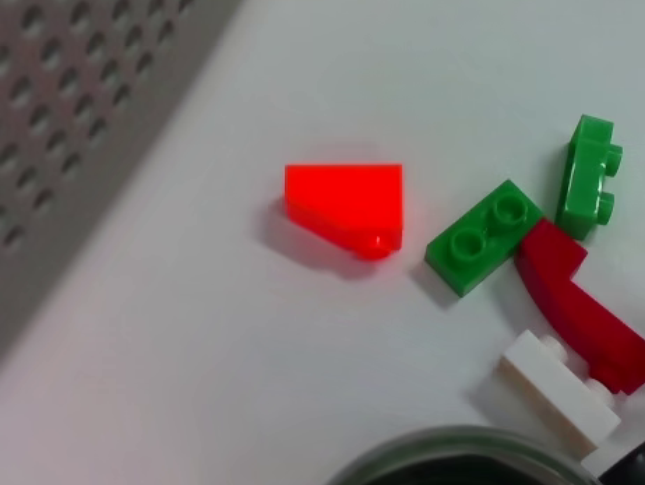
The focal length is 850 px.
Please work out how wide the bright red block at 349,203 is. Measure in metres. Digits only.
0.022

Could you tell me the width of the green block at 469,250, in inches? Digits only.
0.7

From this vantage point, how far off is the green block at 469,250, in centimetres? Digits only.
22.5

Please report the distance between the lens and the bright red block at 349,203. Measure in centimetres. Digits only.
22.3

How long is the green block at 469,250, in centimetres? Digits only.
3.1

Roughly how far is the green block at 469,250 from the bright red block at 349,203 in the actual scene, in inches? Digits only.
1.3

